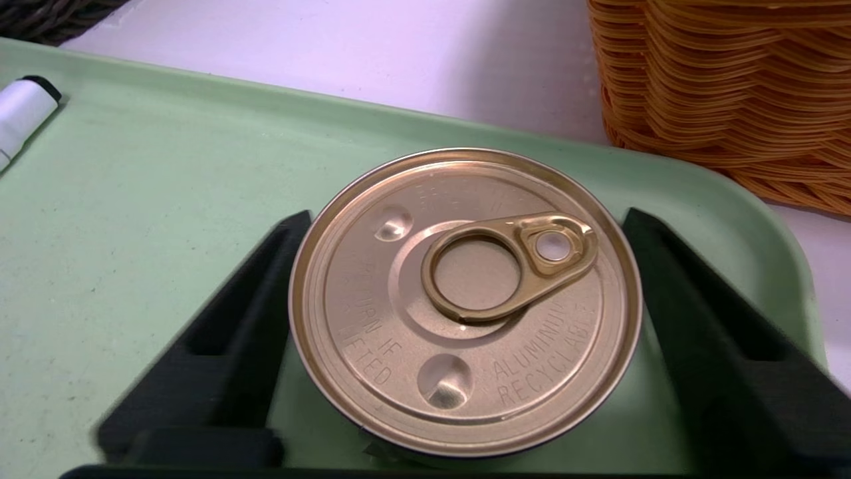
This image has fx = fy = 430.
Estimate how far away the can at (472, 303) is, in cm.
8.7
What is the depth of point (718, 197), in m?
0.124
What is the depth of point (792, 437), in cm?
6.0
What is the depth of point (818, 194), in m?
0.124
